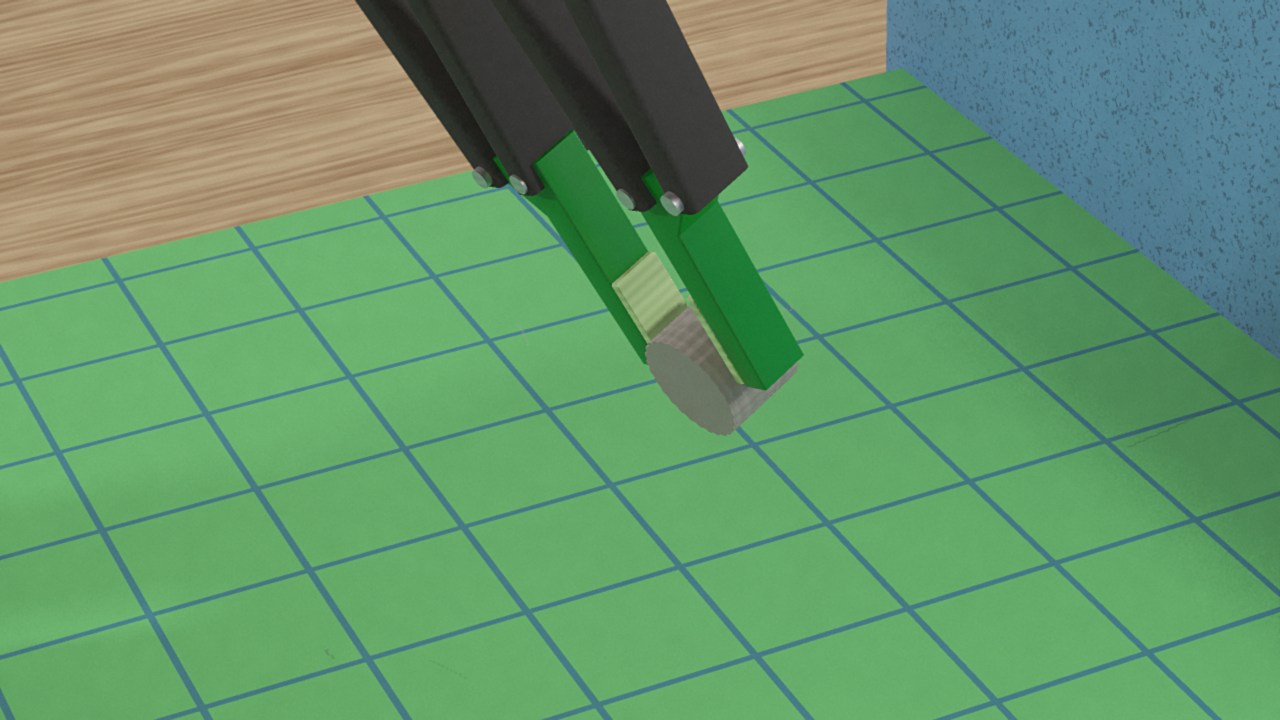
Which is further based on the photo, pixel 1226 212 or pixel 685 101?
pixel 1226 212

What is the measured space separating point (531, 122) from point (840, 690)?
23.3cm

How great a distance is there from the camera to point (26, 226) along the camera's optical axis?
2725mm

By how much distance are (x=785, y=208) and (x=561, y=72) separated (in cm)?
44.7

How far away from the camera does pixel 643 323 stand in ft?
1.978

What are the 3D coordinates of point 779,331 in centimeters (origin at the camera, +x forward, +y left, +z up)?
(57.9, -2.7, 0.5)

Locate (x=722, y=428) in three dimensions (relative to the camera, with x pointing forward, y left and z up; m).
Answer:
(0.597, -0.016, -0.014)

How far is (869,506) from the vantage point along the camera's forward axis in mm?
837

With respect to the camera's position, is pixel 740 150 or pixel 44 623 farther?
pixel 44 623

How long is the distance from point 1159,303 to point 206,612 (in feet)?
1.036

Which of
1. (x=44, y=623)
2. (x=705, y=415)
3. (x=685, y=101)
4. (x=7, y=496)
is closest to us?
(x=685, y=101)

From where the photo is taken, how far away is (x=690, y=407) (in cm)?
60.2

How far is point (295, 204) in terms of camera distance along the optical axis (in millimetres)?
2746

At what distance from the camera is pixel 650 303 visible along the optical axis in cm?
60.3

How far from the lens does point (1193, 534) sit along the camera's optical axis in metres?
0.821

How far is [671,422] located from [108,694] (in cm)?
19.2

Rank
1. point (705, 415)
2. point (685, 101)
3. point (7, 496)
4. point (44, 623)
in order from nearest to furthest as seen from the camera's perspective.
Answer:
point (685, 101) → point (705, 415) → point (44, 623) → point (7, 496)

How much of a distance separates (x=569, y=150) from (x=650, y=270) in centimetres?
3.0

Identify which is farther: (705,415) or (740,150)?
(705,415)

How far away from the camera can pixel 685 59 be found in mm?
536

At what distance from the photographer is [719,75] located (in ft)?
9.682

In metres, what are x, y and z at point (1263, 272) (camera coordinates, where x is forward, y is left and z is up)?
(0.894, -0.186, 0.026)
